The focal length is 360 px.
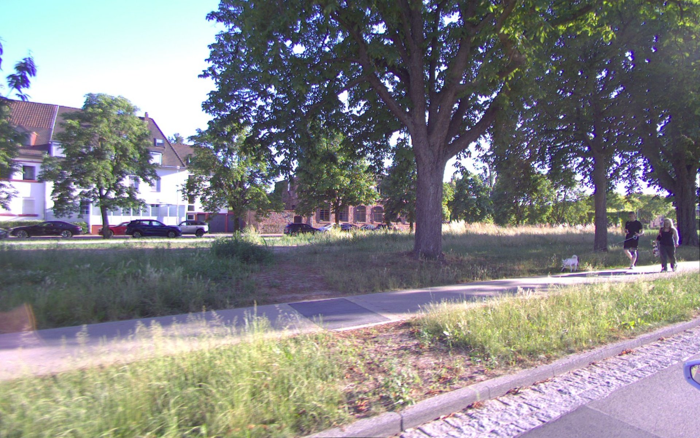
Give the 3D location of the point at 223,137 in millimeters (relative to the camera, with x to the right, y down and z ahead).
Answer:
(-3606, -2243, 9990)

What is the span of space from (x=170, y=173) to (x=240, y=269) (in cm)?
4065

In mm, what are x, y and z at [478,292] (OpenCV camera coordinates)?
(2461, 1332, 7018)

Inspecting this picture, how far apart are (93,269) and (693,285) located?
1271 centimetres

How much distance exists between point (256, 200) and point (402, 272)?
23.9m

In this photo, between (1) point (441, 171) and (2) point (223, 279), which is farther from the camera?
(1) point (441, 171)

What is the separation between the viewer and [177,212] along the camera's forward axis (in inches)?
1633

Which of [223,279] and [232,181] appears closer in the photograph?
[223,279]

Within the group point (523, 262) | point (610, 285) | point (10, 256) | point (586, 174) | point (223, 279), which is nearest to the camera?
point (223, 279)

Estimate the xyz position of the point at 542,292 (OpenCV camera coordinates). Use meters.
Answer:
(3.28, 1.18, 6.21)

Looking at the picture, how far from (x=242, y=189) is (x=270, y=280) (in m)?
30.2

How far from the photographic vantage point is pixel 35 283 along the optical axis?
244 inches

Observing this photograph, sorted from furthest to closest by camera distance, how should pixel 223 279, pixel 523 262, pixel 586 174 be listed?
pixel 586 174
pixel 523 262
pixel 223 279

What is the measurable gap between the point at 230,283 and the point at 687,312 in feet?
25.6

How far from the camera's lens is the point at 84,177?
2460 cm

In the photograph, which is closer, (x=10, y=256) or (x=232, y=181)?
(x=10, y=256)

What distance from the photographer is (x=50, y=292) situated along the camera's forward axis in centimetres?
538

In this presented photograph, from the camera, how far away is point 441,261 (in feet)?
32.7

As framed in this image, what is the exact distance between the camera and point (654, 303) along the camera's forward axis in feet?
19.9

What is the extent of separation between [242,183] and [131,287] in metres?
31.9

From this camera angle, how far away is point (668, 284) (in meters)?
7.35

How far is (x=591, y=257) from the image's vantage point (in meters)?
12.2

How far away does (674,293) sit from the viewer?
662cm
